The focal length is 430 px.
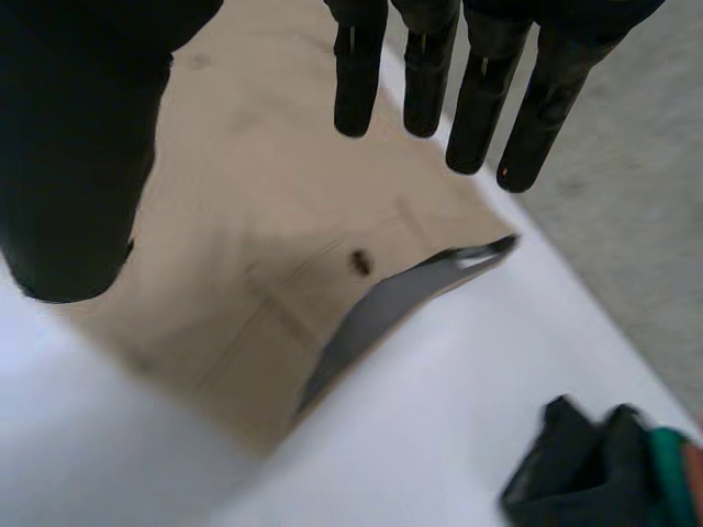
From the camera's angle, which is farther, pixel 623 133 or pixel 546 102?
pixel 623 133

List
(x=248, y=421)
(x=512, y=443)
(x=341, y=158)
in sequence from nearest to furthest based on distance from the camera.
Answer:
(x=248, y=421) < (x=512, y=443) < (x=341, y=158)

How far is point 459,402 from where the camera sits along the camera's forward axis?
0.286 metres

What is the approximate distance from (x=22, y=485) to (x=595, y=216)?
0.622 meters

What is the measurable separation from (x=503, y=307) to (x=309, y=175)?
0.709ft

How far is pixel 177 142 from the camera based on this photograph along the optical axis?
27.7 centimetres

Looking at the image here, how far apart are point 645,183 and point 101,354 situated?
59.9cm

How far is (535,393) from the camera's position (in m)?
0.347

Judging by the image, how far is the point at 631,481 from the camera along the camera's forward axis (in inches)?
9.88

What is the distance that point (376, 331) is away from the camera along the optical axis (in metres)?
0.280

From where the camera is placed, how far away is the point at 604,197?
557 millimetres

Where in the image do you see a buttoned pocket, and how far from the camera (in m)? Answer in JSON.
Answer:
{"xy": [359, 262], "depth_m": 0.312}

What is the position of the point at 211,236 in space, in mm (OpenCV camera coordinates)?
(-78, -13, 247)

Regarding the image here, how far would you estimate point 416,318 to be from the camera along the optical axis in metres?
0.313

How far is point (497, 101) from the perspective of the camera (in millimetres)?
124

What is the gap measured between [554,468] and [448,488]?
0.277 feet

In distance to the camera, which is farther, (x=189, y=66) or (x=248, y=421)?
(x=189, y=66)

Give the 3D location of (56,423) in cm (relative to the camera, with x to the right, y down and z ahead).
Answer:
(-10.5, 5.9, 15.4)
